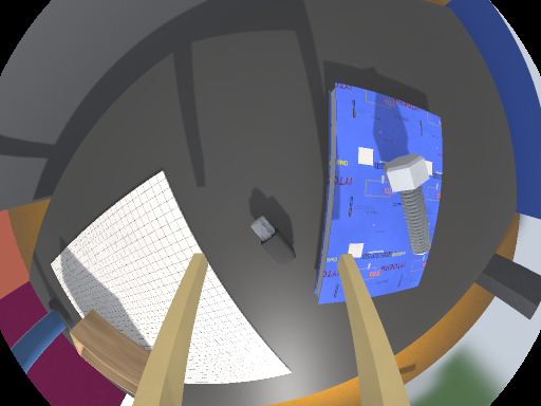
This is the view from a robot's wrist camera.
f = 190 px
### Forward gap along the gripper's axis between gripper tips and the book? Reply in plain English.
Moving straight along its axis, the tool tip reaches the level of the book after 36 millimetres.

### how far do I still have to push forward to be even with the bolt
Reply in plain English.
Counting only the direction the gripper points, the bolt is ahead of the jaw tips by 16 millimetres.

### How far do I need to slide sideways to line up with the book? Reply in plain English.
The arm's lateral step to align the jaws with the book is 73 millimetres right.

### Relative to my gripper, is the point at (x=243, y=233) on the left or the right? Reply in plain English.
The lateral correction needed for the point at (x=243, y=233) is to the left.

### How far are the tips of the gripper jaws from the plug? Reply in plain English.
Distance from the claw tips to the plug is estimated at 19 millimetres.

